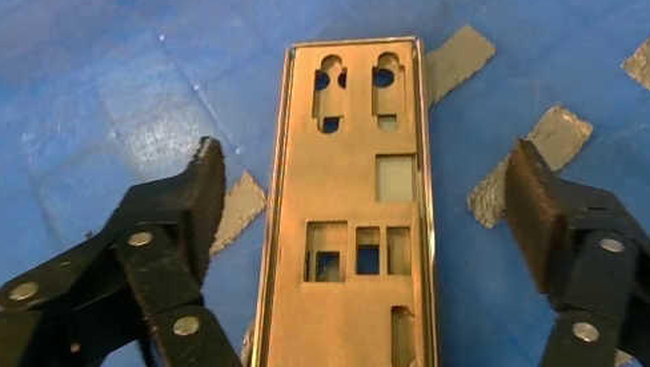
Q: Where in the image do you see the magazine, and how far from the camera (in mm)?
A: no magazine in view
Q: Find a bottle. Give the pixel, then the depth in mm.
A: not visible
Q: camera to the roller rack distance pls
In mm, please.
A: not in frame
